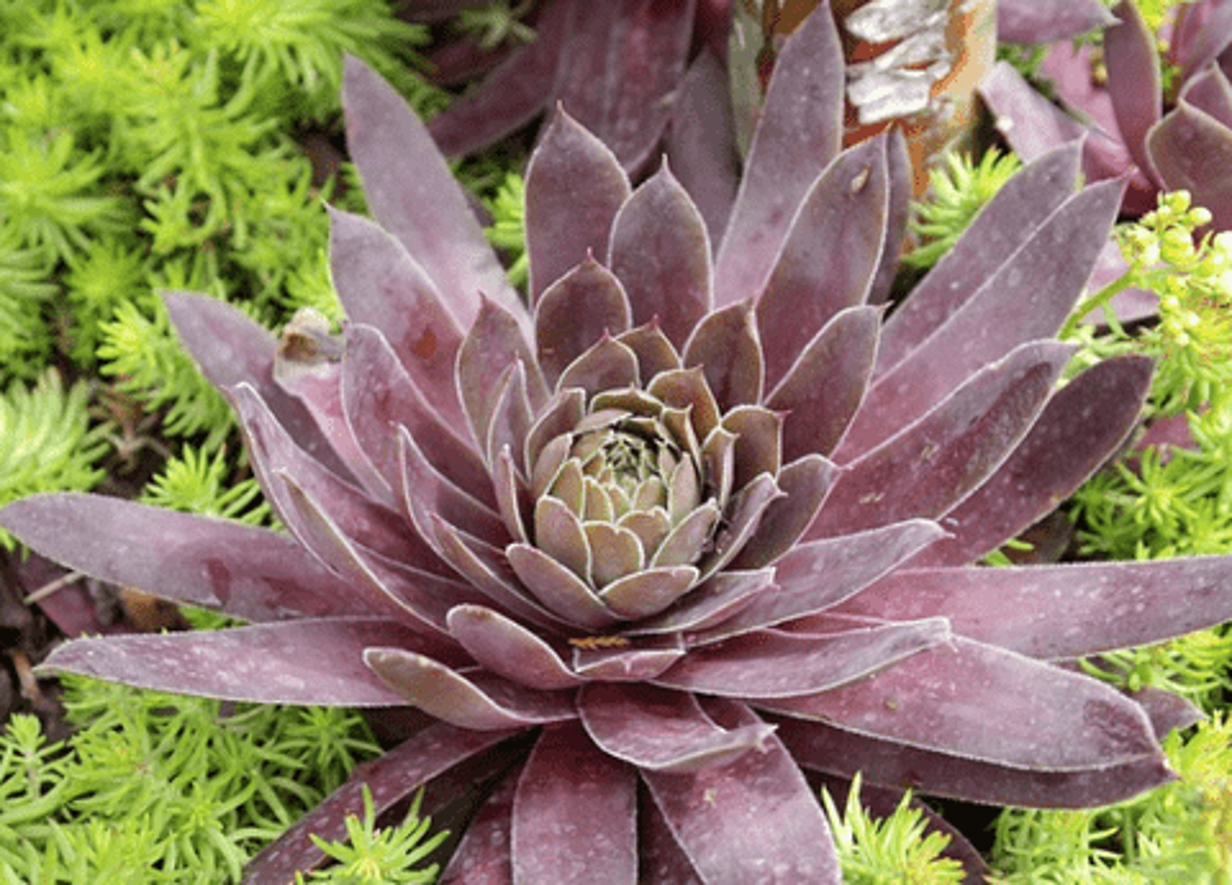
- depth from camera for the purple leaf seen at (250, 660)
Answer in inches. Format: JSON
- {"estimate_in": 11.1}
